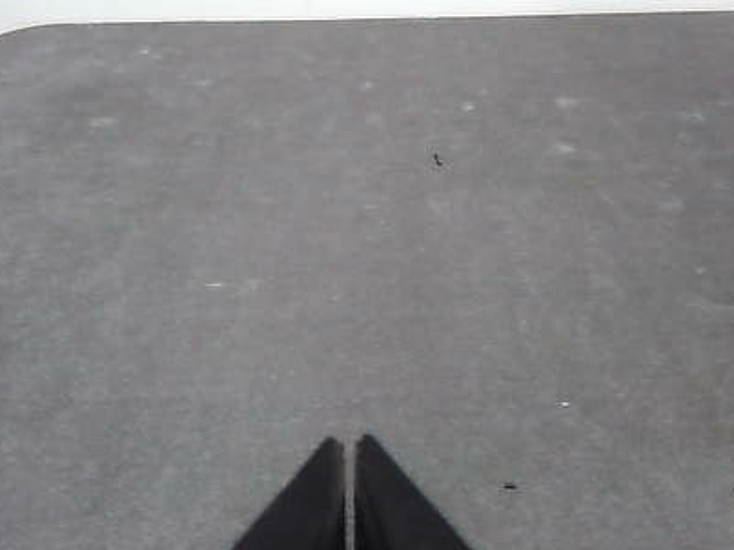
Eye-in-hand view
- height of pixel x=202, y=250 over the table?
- 0 millimetres
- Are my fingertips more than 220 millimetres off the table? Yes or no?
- No
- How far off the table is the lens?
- 210 millimetres
